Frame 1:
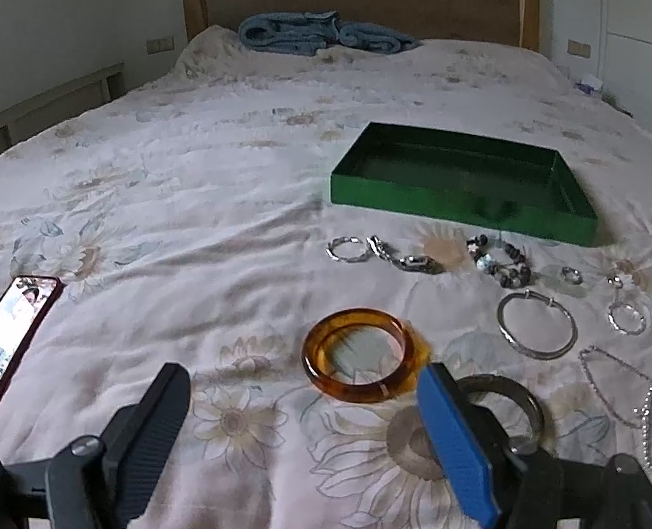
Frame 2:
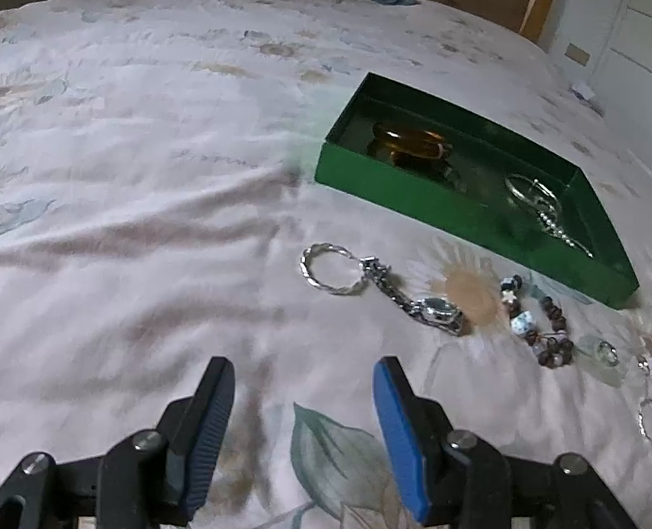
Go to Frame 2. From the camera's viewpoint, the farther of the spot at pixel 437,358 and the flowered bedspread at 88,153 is the flowered bedspread at 88,153.
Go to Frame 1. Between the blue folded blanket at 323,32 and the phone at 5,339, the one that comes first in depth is the phone.
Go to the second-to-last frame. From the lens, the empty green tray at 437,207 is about 15 inches away.
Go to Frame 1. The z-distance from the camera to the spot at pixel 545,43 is 66 inches.
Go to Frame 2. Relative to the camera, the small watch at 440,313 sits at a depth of 9 inches.
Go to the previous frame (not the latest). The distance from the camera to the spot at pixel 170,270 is 13 inches.
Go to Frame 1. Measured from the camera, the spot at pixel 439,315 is 11 inches away.
